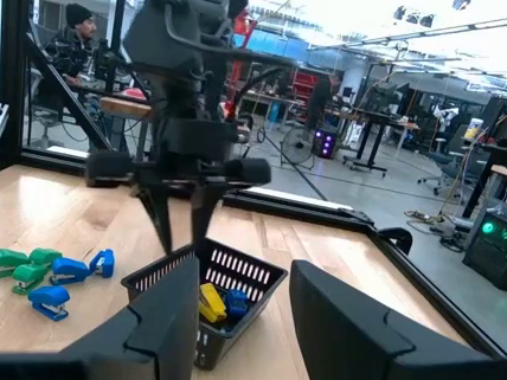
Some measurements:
(1) The black slatted basket near (x=231, y=270): still ahead of the fingertips after they advance 60 cm in the direction they face? Yes or no?
Solution: no
